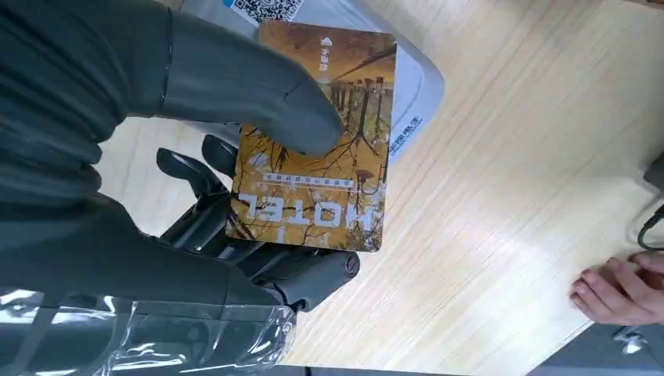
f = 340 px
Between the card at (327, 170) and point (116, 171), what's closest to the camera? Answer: The card at (327, 170).
